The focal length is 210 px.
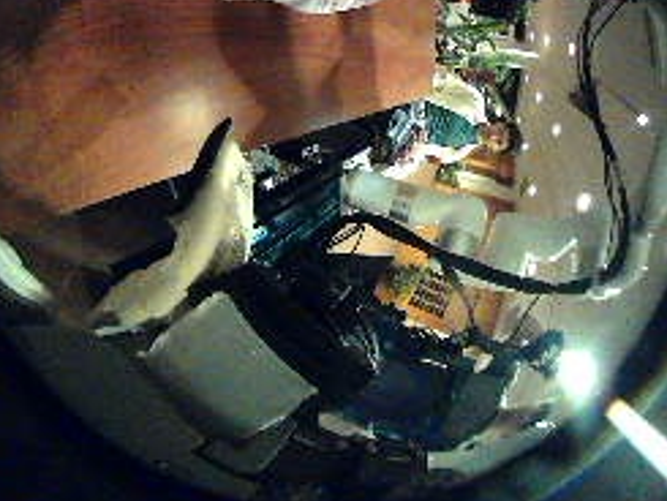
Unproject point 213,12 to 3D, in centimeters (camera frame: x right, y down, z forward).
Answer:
(-10.5, -17.4, 7.0)

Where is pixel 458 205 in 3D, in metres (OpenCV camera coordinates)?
(0.252, -0.066, 0.385)

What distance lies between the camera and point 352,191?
1.588 ft

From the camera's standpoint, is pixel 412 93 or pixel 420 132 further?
pixel 420 132

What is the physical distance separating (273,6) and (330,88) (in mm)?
141

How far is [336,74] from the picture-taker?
21.4 cm

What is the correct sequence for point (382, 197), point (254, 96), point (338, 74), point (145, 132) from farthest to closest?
point (382, 197) > point (338, 74) > point (254, 96) > point (145, 132)

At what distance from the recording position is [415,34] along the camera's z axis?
0.320m

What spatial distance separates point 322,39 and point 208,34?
156mm

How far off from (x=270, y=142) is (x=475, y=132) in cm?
132.0

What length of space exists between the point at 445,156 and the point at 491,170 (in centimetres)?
569.0

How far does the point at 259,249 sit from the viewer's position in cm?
37.1

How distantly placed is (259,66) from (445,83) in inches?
53.66

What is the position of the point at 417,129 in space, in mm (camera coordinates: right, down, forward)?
(484, -610, 950)

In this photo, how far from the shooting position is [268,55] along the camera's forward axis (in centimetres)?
13.2

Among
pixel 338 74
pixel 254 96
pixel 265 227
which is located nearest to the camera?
pixel 254 96

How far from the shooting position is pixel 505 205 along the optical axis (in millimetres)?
5064

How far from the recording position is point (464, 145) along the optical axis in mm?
1089

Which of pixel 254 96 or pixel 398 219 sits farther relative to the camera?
pixel 398 219

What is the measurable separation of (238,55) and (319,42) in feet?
0.404

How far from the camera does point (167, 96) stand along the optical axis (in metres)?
0.100

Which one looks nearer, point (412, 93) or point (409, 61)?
point (409, 61)

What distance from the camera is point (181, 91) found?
4.10 inches
